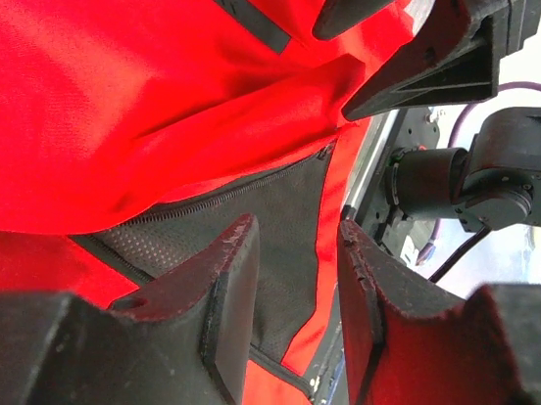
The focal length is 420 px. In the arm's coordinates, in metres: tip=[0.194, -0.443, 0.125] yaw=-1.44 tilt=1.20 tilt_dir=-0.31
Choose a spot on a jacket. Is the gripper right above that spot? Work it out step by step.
Jacket: at (34, 82)
Spot straight below the gripper: (163, 225)
Gap right in the image ≈ -0.061 m
Gap up in the image ≈ 0.057 m
Image right, in the arm's axes = (cos(yaw), sin(yaw)) = (cos(-1.44), sin(-1.44)) = (0.130, -0.991)
Image up, in the arm's axes = (-sin(yaw), cos(yaw)) = (0.991, 0.130)
Move = gap right × image right + gap up × image up = -0.061 × (0.130, -0.991) + 0.057 × (0.991, 0.130) = (0.049, 0.068) m
Goal = tip + move = (0.194, -0.443) + (0.049, 0.068) = (0.243, -0.375) m
Length of the move = √(0.049² + 0.068²) = 0.084 m
Lined up (within 0.02 m)? 0.084 ≥ 0.02, so no
